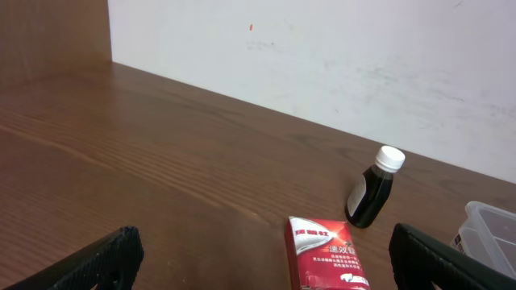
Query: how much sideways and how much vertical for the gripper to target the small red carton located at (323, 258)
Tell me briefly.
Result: Just 6.3 centimetres to the right and 13.8 centimetres down.
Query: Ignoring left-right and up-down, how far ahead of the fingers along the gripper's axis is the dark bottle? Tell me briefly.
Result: 19.9 centimetres more.
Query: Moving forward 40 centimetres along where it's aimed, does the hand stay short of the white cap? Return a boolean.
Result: False
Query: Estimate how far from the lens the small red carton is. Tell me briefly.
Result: About 25.4 centimetres.
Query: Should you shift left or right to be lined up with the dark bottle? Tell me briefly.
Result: Should be right.
